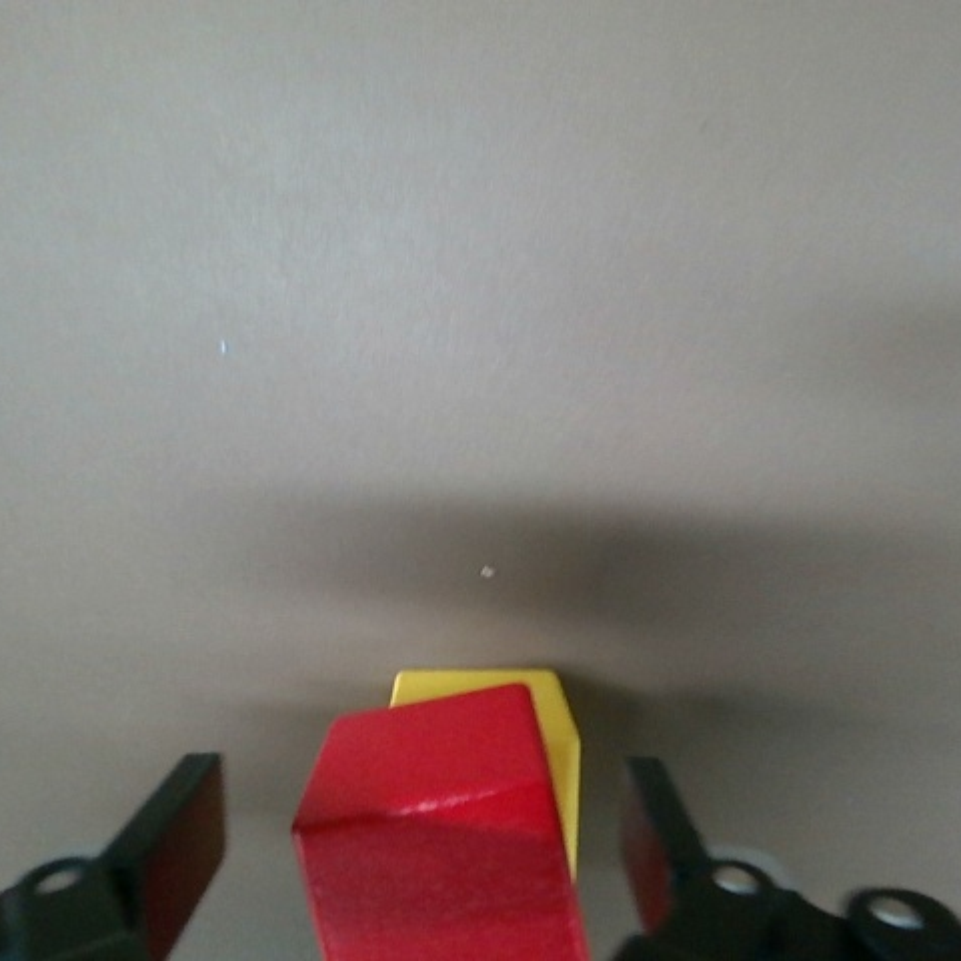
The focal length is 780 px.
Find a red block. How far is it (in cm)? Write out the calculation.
Location: (429, 839)
Edge pixels: (303, 867), (557, 820)
Apparent size = sqrt((557 - 303)^2 + (867 - 820)^2) = 258 px
True size: about 5.1 cm
Distance from the camera = focal length * true size / apparent size = 780 * 5.1 / 258 = 15.4 cm
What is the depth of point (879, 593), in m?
0.240
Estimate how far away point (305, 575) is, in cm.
23.7
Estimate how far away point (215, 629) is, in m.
0.239
